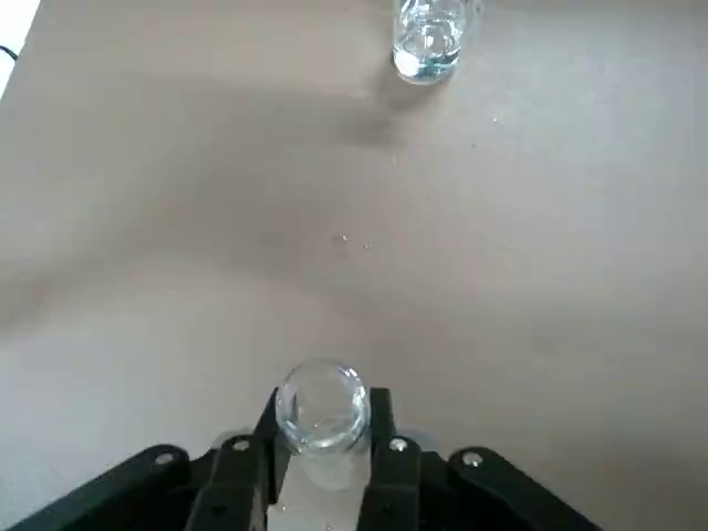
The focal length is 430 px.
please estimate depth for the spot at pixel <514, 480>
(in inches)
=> 3.7 inches
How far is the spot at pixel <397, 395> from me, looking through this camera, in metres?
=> 0.312 metres
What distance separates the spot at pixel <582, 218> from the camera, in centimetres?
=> 32.9 centimetres
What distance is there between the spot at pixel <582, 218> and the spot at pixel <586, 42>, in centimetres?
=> 16.0 centimetres
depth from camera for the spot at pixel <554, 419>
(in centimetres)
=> 29.9 centimetres
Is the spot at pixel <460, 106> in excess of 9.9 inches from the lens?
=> yes
